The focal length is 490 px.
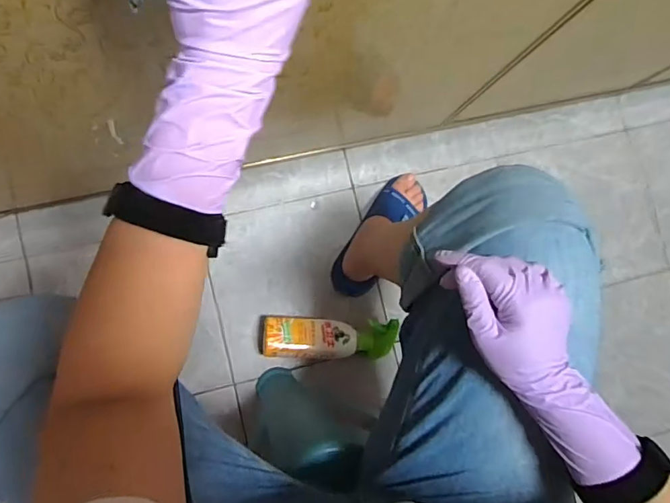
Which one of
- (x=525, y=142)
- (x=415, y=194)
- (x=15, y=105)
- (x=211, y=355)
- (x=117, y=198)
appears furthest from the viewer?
(x=525, y=142)

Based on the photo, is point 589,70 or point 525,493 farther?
point 589,70

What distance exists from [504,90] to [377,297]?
51.7cm

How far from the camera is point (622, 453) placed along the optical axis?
1.272 ft

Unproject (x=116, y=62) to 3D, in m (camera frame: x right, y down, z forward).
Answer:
(-0.202, -0.174, 0.440)

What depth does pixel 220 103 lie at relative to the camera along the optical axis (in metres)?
0.277

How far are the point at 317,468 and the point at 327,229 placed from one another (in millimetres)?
477

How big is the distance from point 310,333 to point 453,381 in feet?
1.303

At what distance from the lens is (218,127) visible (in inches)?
11.01

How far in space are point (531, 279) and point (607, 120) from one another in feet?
2.766

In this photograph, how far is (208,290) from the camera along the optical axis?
87.6 cm

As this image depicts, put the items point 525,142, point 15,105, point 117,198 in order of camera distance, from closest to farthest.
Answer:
point 117,198 → point 15,105 → point 525,142

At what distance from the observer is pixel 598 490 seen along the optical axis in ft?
1.299

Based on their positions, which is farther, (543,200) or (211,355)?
(211,355)

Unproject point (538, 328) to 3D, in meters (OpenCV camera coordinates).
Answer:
(0.156, 0.059, 0.397)

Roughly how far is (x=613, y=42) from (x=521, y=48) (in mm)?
377

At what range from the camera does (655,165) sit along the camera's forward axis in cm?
106.9

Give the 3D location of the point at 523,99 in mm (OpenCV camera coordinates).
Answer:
(388, -315, 1065)

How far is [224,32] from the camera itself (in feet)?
0.868

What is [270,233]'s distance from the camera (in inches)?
35.90

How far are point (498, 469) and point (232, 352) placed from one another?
530mm

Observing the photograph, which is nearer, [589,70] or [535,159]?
[589,70]

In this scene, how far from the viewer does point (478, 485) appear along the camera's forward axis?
46.2 cm
